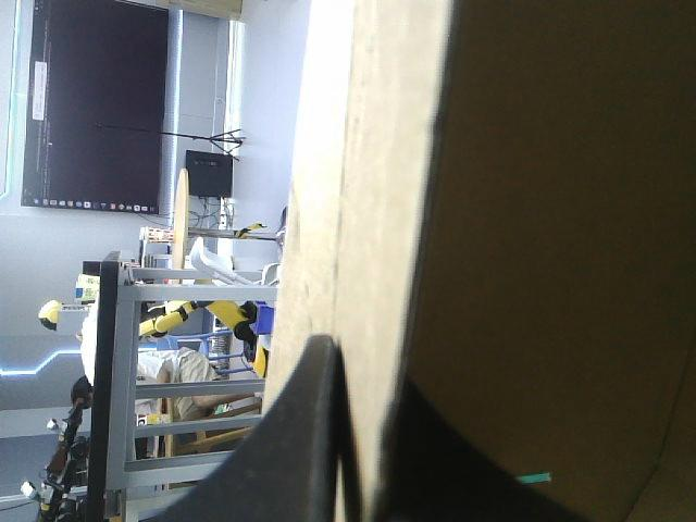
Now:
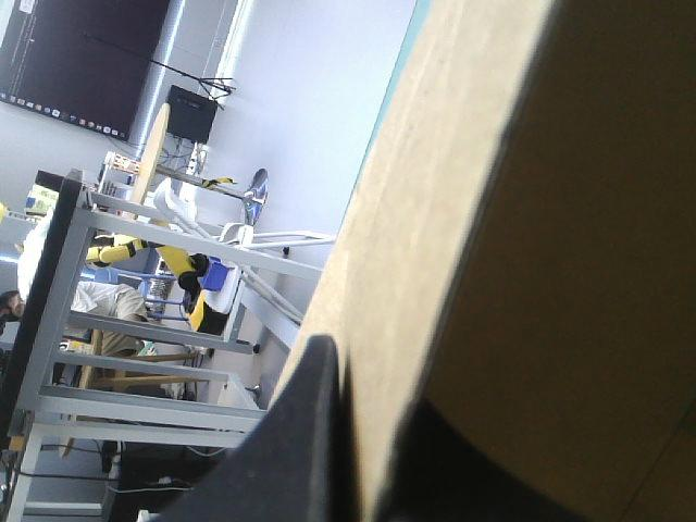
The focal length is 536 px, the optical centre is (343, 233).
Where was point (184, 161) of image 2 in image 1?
[214, 218]
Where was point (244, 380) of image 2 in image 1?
hidden
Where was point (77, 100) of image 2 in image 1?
[104, 187]
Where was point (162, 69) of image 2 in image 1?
[174, 137]
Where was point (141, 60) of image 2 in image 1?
[153, 135]
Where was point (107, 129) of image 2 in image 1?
[137, 208]
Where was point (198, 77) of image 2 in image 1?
[208, 137]
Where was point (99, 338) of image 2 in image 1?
[174, 406]
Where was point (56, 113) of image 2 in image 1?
[87, 205]
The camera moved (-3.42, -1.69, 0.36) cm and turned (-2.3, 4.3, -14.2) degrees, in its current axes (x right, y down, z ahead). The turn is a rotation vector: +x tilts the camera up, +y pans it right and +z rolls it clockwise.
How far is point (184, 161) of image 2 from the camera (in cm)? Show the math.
In image 1: (214, 218)
Lens distortion: small
With the camera's turn undone = (214, 218) rotated by (2.3, -4.3, 14.2) degrees = (181, 159)
Parallax in x = 181 - 184 = -3 px, too small to triangulate
Depth ≈ 540.2 cm
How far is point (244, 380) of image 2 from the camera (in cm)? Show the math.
In image 1: hidden, so can't triangulate
Depth ≈ 317.5 cm
